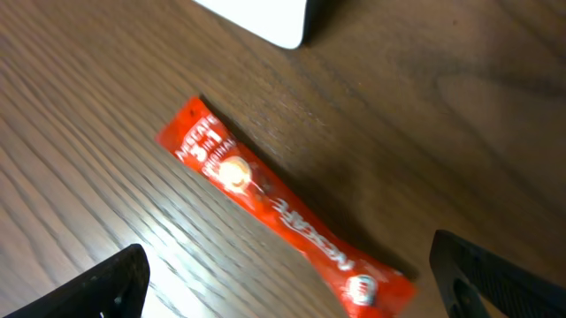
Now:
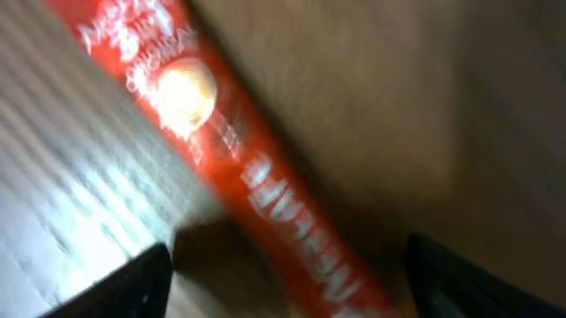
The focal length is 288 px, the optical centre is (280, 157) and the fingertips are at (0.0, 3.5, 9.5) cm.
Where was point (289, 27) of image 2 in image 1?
[288, 125]
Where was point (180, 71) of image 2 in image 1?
[229, 163]
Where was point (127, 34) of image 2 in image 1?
[199, 150]
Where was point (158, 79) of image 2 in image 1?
[218, 168]
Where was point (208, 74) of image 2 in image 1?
[244, 162]
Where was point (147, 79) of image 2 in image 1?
[212, 170]
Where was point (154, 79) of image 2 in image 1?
[216, 169]
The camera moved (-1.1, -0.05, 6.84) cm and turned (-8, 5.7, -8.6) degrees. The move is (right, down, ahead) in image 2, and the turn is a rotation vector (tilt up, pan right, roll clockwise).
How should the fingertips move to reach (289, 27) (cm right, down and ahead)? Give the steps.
In image 1: (288, 125)
Lens distortion: small
Without the rotation = (288, 125) rotated by (8, -5.7, 8.6) degrees = (267, 83)
Disparity in y = 83 - 27 = 56 px
Pixels from centre = 83 - 157 = -74 px
Depth = (focal length * move down - pixels from centre * move ahead) / disparity = (288 * (-0.05) - (-74) * 6.84) / 56 = (-14.4 - (-506.16)) / 56 = 491.76 / 56 = 8.8 cm
Right of the camera = (x - centre x) * depth / focal length = (289 - 280) * 8.8 / 288 = 0.3 cm
Down from the camera = (y - centre y) * depth / focal length = (27 - 157) * 8.8 / 288 = -4.0 cm
Offset = (right, down, depth) - fingertips = (0.3, -4.0, 8.8) - (0.0, 3.5, 9.5) = (0.3, -7.5, -0.7) cm
Between the fingers? no
